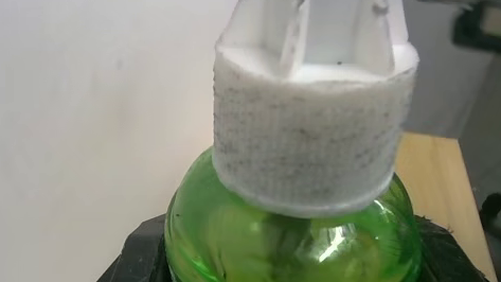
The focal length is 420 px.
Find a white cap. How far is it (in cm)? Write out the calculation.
Pixel: (317, 60)
Endpoints: (214, 75), (414, 75)
Apparent size = 414 - 214 = 200 px
Real size ~ 2.6 cm
Depth = focal length * real size / apparent size = 420 * 2.6 / 200 = 5.5 cm
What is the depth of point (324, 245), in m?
0.06
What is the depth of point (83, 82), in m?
0.24
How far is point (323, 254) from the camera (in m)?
0.06
